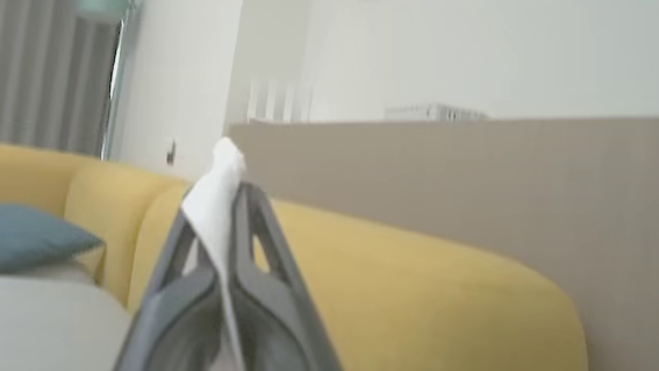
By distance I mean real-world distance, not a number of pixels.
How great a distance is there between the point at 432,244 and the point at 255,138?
102.3cm

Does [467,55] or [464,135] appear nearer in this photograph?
[464,135]

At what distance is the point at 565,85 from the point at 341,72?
0.796m

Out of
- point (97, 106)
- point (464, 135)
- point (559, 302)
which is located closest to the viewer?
point (559, 302)

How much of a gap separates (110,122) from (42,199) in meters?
1.033

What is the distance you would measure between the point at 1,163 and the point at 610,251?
247.4cm

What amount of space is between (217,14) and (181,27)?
17.27 inches

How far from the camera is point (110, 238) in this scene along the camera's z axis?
171.8 cm

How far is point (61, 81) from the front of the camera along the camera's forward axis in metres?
3.350

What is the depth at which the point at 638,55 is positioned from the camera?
109.9 cm

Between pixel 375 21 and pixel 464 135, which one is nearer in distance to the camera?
pixel 464 135

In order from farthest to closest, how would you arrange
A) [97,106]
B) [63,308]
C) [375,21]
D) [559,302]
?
[97,106], [375,21], [63,308], [559,302]

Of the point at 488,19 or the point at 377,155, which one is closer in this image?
the point at 377,155

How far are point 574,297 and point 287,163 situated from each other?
852 mm

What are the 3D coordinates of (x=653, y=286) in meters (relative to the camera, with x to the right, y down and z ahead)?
(0.395, 0.124, 0.786)

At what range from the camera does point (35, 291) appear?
4.263 feet

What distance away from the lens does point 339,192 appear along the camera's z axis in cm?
134.4

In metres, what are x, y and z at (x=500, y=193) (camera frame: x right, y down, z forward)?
(0.270, 0.012, 0.987)

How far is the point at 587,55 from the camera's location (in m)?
1.181

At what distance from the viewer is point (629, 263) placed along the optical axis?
813 millimetres

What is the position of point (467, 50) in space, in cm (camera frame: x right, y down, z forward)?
(32.6, -32.6, 143.3)

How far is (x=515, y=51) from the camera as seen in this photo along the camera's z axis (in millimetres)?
1321

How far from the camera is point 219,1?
211.3 cm
